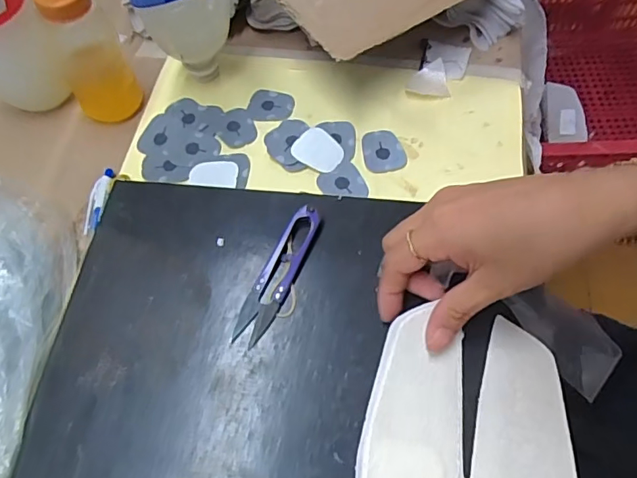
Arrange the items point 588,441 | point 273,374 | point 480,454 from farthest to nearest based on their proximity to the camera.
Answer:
point 588,441 > point 273,374 > point 480,454

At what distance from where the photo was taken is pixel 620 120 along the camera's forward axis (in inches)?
34.71

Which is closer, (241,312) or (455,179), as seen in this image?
(241,312)

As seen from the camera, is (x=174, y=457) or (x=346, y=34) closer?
(x=174, y=457)

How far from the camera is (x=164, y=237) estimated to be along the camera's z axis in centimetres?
35.8

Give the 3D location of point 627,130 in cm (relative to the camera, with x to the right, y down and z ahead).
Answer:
(53.9, -18.9, 88.0)

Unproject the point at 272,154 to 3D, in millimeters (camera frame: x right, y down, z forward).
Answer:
(-37, -67, 406)

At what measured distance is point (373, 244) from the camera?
349 millimetres

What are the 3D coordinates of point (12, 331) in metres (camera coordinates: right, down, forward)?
(-0.188, 0.057, 0.319)

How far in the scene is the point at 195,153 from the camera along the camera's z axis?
0.413 m

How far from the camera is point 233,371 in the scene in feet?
1.029

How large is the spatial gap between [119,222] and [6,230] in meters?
0.079

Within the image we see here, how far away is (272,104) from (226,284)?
0.175m

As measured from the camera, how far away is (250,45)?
0.469 meters

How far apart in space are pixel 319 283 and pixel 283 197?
0.071 metres

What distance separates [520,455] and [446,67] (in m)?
0.314

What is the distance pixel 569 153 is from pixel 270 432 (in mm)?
550

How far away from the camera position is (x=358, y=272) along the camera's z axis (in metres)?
0.342

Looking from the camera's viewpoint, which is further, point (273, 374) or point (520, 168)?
point (520, 168)

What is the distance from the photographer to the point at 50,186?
1.325ft

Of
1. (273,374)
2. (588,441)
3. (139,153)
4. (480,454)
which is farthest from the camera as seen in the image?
(139,153)

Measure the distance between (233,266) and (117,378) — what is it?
97 millimetres

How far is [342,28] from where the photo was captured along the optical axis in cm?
38.8
